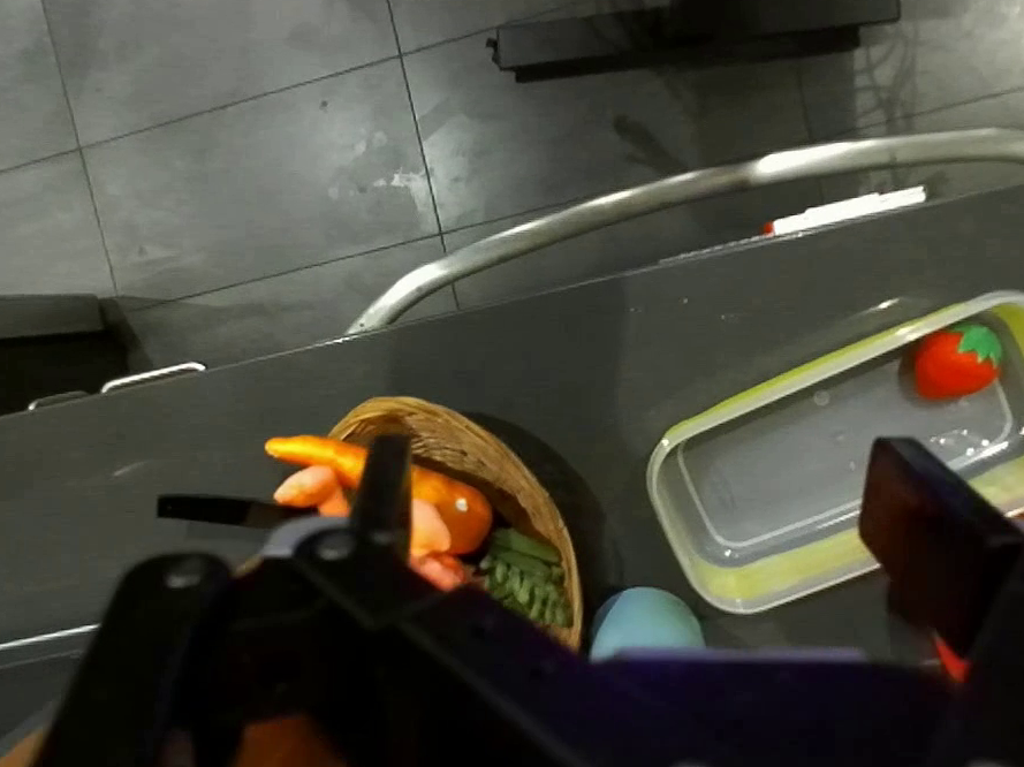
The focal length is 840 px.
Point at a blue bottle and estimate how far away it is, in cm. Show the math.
Position in the image: (646, 623)
Edges: (592, 626), (696, 616)
Span in the image = √((696 - 592)² + (626 - 616)²) = 104 px
True span ≈ 6.7 cm
Distance from the camera = focal length · true span / span in the image = 840 · 6.7 / 104 = 54.1 cm
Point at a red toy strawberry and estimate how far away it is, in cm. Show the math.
Position in the image: (950, 364)
Edges: (950, 328), (965, 396)
Span in the image = √((965 - 950)² + (396 - 328)²) = 70 px
True span ≈ 4.2 cm
Distance from the camera = focal length · true span / span in the image = 840 · 4.2 / 70 = 50.4 cm
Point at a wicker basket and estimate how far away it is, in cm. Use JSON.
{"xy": [499, 473], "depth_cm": 49.6}
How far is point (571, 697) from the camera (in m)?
0.08
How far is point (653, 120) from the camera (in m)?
1.26
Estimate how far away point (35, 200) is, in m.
1.38
